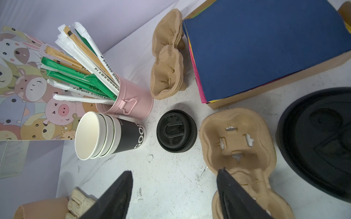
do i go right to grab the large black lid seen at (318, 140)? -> Yes.
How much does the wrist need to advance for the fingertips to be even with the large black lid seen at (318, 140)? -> 1.9 cm.
